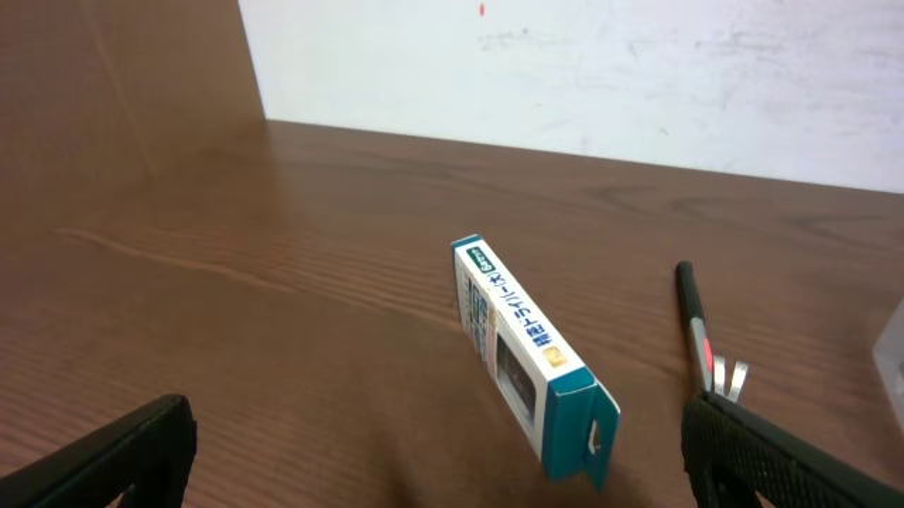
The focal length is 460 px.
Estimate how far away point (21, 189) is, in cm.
43.2
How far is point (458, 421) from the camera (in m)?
0.281
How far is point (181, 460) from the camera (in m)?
0.083
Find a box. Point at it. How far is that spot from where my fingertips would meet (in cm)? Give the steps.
Where the fingertips would meet: at (450, 416), depth ≈ 9.5 cm
Box: at (562, 404), depth ≈ 20.7 cm
Ahead = object depth - fingertip depth = 20.7 - 9.5 = 11.2 cm
Right of the fingertips ≈ 5.0 cm
Down from the fingertips ≈ 3.4 cm
Distance = sqrt(ahead^2 + right^2 + down^2) = sqrt(11.2^2 + 5.0^2 + 3.4^2) = 12.7 cm
